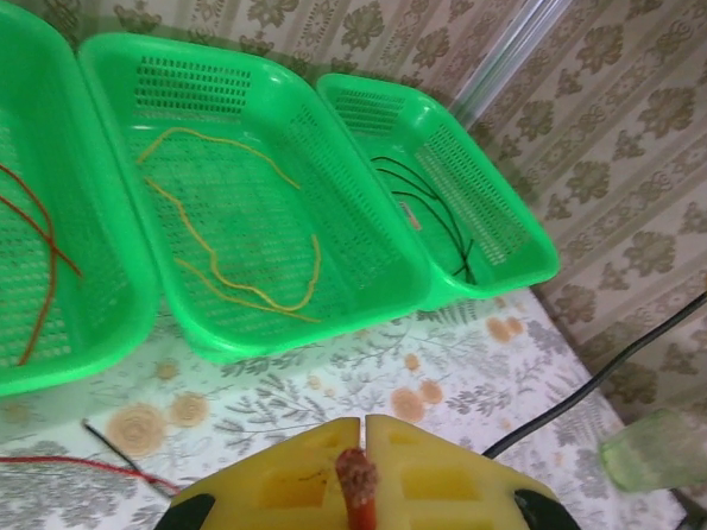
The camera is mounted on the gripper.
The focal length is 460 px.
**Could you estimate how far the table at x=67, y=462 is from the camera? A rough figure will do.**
31 centimeters

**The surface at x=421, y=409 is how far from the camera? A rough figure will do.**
49 centimeters

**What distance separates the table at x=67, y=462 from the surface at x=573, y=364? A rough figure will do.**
63 centimeters

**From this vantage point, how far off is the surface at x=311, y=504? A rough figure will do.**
7 centimeters

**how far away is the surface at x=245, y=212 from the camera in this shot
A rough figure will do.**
53 centimeters

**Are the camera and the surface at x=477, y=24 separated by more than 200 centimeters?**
no

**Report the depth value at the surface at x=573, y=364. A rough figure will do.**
67 centimeters

